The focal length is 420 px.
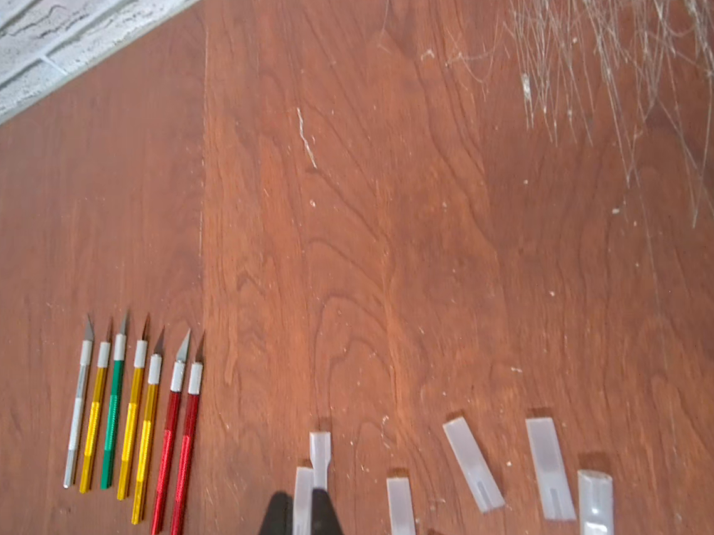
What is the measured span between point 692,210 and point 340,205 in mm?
181

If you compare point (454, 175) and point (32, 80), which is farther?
point (32, 80)

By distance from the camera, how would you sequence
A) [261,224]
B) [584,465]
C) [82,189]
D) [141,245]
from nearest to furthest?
[584,465] → [261,224] → [141,245] → [82,189]

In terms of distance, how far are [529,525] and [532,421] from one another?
4.5 cm

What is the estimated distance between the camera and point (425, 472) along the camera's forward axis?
0.760 feet

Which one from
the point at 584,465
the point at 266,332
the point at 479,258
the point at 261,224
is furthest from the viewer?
the point at 261,224

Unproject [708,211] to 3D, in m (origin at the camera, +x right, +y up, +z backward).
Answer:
(0.157, 0.023, -0.216)

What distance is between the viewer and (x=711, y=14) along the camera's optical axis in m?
0.235

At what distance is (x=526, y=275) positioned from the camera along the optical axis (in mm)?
237

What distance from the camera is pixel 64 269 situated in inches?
15.47

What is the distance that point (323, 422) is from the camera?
25.8cm

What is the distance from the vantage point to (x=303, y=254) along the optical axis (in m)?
0.292

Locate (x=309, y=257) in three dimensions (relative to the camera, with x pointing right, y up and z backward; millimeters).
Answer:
(-35, 6, -289)

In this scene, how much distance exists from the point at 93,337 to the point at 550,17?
40.9 cm

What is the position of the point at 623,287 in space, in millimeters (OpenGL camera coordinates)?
(125, -9, -221)

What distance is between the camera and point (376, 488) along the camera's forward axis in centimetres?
23.9

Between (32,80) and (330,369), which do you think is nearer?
(330,369)

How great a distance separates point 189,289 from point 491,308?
0.223 m

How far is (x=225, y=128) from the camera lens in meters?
0.350

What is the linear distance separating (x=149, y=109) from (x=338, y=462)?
0.354m

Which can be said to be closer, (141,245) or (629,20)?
(629,20)

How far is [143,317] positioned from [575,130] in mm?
328

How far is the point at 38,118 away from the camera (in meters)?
0.485
